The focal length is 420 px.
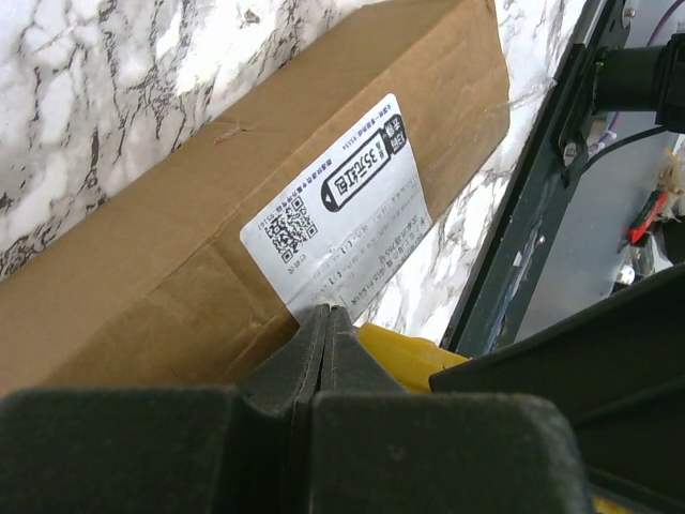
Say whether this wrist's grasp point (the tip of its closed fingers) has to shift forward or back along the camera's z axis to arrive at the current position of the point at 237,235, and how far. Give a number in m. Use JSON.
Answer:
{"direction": "back", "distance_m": 0.031}

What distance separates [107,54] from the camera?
0.145m

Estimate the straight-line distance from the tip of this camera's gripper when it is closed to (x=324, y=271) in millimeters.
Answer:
17

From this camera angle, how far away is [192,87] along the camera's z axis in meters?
0.168

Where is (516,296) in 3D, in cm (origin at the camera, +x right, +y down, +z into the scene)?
(18.8, 3.7, 46.1)

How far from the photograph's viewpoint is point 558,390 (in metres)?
0.104

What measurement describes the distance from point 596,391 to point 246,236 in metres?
0.099

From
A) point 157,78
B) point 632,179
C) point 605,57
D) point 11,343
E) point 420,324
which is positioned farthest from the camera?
point 632,179

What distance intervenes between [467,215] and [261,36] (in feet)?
0.730

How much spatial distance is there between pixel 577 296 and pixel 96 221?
666mm

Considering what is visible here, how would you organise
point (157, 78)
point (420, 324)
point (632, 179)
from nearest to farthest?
point (157, 78)
point (420, 324)
point (632, 179)

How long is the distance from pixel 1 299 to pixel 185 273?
0.070m

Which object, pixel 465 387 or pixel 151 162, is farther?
pixel 151 162

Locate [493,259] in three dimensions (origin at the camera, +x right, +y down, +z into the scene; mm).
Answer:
(144, -2, 407)

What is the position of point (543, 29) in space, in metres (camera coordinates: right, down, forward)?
(0.173, -0.203, 0.363)

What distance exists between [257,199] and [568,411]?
0.098m

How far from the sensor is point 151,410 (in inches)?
1.29

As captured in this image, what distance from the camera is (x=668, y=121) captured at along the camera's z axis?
1.319ft

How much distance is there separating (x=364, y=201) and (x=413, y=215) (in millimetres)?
29

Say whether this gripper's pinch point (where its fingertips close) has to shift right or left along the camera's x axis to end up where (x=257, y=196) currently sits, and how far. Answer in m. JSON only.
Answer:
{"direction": "left", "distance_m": 0.019}

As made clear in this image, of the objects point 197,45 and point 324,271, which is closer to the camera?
point 324,271

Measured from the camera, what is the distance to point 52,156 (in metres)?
0.141

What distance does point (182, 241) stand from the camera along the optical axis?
0.380 feet

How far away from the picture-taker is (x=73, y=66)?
0.139 m

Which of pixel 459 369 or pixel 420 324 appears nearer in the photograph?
pixel 459 369

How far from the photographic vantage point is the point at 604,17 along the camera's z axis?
0.435 meters

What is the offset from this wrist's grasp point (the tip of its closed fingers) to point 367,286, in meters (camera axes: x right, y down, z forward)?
(0.015, -0.010, 0.010)
